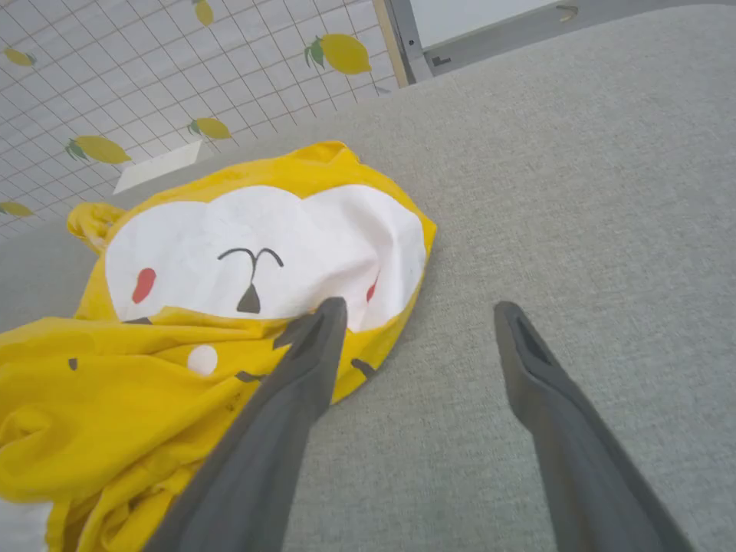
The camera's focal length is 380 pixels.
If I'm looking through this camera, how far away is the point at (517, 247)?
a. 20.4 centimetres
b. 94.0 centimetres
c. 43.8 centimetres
a. 20.4 centimetres
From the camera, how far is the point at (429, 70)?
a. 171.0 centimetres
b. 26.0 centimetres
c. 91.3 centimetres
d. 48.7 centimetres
c. 91.3 centimetres
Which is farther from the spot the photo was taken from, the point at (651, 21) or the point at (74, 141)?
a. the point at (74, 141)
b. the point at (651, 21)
a. the point at (74, 141)
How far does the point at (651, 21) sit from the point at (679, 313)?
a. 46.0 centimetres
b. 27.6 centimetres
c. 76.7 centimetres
b. 27.6 centimetres
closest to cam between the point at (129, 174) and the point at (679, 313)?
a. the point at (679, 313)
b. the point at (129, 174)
a. the point at (679, 313)
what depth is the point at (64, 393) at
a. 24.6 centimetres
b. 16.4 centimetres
b. 16.4 centimetres
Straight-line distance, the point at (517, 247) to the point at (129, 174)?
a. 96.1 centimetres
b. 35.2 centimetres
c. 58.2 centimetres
a. 96.1 centimetres
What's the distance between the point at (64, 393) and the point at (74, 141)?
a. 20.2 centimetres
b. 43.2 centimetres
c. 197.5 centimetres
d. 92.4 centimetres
d. 92.4 centimetres
